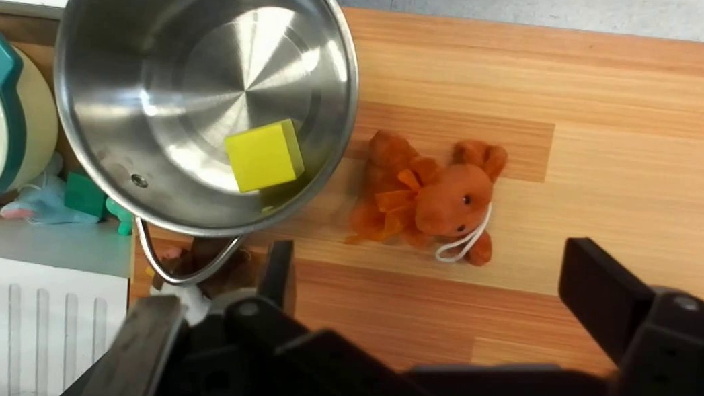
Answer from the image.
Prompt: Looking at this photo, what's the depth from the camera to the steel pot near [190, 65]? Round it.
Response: 11 inches.

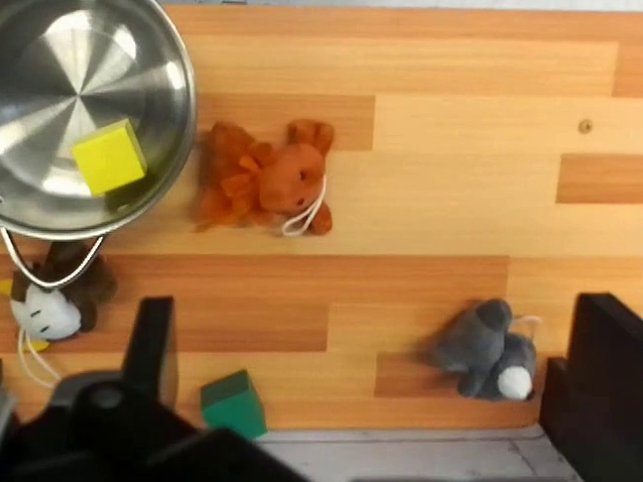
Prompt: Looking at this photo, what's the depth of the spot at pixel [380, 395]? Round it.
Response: 18 inches.

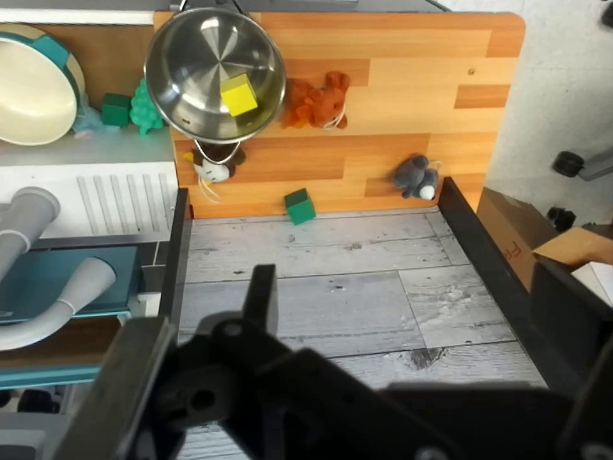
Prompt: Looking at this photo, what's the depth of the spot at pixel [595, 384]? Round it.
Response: 3 inches.

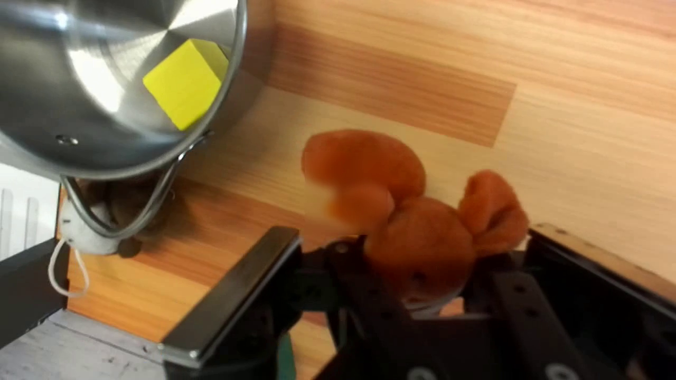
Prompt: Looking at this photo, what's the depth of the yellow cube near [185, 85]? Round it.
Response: 7 inches.

